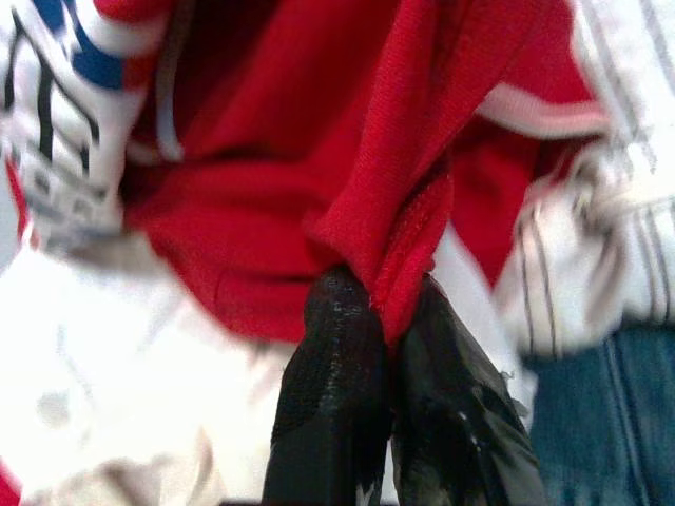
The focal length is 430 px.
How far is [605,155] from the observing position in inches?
5.61

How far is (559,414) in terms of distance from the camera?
14.1 cm

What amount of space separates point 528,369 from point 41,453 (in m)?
0.204

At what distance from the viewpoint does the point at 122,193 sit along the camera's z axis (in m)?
0.166

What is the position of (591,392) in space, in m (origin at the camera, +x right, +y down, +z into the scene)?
(0.081, 0.046, 0.139)

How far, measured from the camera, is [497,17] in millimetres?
64

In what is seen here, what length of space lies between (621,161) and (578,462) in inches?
3.84

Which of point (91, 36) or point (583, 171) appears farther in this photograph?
point (583, 171)

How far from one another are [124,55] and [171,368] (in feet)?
0.400

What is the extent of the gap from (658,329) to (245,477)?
0.149m

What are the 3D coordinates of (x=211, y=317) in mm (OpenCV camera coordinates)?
(-51, 25, 169)

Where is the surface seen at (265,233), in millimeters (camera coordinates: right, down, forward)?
(-23, -6, 130)

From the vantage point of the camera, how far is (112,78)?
118 millimetres

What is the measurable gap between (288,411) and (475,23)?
0.208 feet

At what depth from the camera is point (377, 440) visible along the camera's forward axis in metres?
0.061

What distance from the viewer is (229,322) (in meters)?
0.159

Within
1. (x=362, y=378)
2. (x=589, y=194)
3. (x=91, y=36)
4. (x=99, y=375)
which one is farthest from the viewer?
(x=99, y=375)

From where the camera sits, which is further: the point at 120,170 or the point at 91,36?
the point at 120,170

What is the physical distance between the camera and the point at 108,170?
5.66 inches

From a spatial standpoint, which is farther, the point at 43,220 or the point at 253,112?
the point at 43,220

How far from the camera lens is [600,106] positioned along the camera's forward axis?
147 mm

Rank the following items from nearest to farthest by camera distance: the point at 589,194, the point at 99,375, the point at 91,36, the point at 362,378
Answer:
the point at 362,378 < the point at 91,36 < the point at 589,194 < the point at 99,375

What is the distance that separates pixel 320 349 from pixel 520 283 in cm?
10.3
